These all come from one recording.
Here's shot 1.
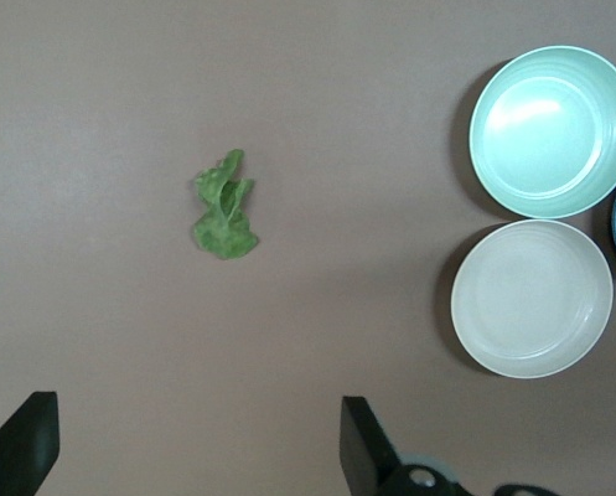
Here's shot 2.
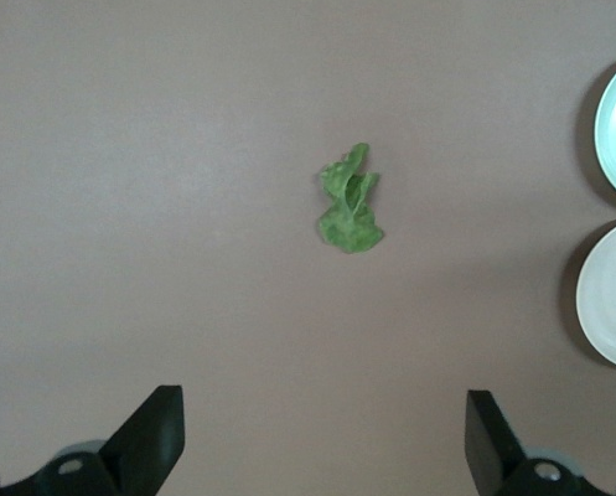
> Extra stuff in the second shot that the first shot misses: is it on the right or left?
Left.
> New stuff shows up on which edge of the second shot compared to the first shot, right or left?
Left.
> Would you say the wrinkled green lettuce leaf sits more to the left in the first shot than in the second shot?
Yes.
